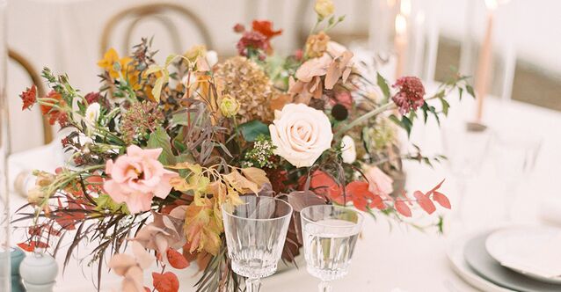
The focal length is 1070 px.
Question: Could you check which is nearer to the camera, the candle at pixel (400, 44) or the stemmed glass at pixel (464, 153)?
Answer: the stemmed glass

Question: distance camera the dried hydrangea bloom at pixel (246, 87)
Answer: 1.47 m

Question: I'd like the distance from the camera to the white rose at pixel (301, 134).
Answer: 1.39 m

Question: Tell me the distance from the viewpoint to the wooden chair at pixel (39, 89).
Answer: 2.39 m

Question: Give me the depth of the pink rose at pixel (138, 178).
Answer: 1.26 m

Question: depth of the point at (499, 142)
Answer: 1.73 m

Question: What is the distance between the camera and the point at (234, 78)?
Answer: 1.47 m

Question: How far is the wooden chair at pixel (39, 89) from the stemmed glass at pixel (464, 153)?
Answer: 1.07 m

